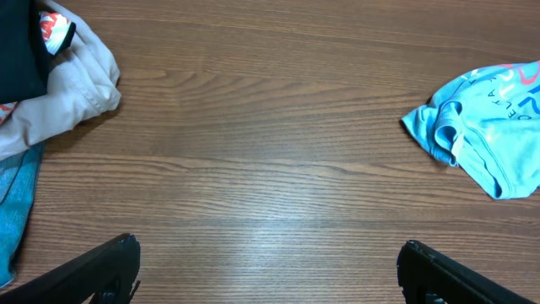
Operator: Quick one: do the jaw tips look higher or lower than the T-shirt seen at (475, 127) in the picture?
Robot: In the picture, the jaw tips appear lower than the T-shirt seen at (475, 127).
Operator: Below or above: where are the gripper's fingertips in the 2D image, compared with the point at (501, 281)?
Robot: In the 2D image, the gripper's fingertips are above the point at (501, 281).
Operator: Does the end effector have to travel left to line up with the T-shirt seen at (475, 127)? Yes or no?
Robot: No
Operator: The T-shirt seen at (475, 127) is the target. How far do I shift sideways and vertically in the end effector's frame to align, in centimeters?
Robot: It's 29.2 centimeters to the right and 6.5 centimeters down in the gripper's frame.
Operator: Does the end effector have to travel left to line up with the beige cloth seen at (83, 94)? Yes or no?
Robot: Yes
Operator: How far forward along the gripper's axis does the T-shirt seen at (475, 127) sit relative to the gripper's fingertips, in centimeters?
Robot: Something like 29.4 centimeters.
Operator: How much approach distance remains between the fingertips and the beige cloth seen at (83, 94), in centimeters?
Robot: Roughly 20.1 centimeters.
